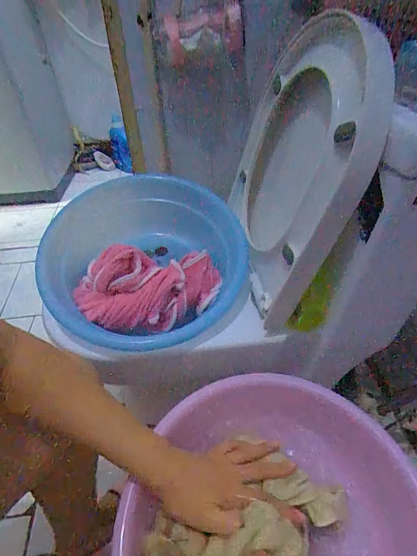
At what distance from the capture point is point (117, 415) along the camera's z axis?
37.2 centimetres

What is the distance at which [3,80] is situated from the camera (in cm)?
45.9

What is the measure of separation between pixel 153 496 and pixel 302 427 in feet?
0.72

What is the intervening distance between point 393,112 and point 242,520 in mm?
465

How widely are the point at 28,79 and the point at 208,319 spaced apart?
17.27 inches

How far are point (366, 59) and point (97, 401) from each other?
48.1 centimetres

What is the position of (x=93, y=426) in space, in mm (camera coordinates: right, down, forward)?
(-131, 169, 363)

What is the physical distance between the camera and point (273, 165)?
1.916ft

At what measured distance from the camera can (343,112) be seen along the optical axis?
432 millimetres

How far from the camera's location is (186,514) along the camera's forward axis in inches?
13.46

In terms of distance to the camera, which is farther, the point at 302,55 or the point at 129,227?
the point at 129,227

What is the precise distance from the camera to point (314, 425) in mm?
448

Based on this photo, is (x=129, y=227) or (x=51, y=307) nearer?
(x=51, y=307)

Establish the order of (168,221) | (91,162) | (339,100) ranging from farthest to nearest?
(168,221), (91,162), (339,100)

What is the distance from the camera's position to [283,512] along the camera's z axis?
0.34 m

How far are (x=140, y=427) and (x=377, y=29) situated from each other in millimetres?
489

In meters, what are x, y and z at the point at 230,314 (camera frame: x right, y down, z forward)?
(0.040, 0.064, 0.561)

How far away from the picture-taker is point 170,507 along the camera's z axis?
347mm

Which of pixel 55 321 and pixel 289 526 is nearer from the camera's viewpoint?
pixel 289 526

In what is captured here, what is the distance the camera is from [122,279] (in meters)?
0.56

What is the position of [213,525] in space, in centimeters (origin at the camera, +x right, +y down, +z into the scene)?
(0.5, 25.6, 32.9)

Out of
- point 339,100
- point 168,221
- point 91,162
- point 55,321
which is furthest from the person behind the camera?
point 168,221

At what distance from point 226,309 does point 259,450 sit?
0.750 feet
